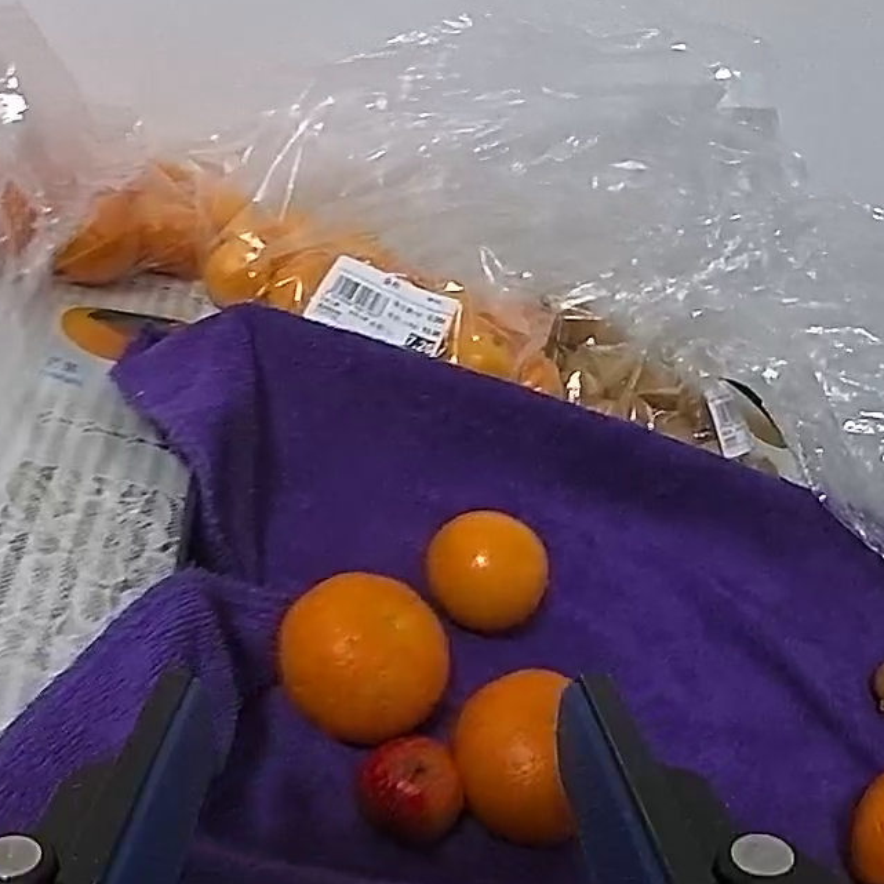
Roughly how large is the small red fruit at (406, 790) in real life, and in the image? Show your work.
True span: about 2.2 cm
Endpoints: (356, 790), (461, 790)
Span in pixels = 461 - 356 = 105 px
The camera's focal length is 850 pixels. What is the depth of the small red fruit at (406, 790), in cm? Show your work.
Depth = focal length * true span / span in pixels = 850 * 2.2 / 105 = 17.8 cm
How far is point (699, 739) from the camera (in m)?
0.239
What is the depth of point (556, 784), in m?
0.172
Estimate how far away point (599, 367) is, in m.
0.386
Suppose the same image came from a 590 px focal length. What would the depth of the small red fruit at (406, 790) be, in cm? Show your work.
Depth = focal length * true span / span in pixels = 590 * 2.2 / 105 = 12.4 cm
